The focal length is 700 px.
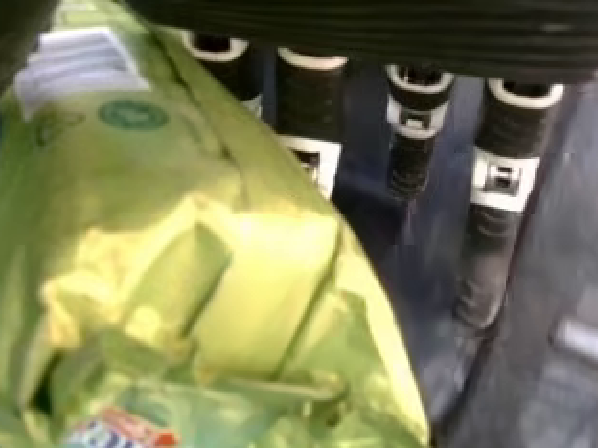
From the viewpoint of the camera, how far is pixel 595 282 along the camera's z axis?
0.168 meters

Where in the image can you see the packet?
(188, 284)

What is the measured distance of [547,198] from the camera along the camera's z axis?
173mm

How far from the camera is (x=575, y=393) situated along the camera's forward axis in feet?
0.551

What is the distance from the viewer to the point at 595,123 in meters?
0.169

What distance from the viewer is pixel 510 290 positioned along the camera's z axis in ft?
0.575

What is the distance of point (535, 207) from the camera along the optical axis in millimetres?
175

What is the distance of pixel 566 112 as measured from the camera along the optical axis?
0.172 metres

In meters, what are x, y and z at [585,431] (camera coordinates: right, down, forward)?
(0.073, 0.054, 0.166)

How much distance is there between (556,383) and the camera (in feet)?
0.557
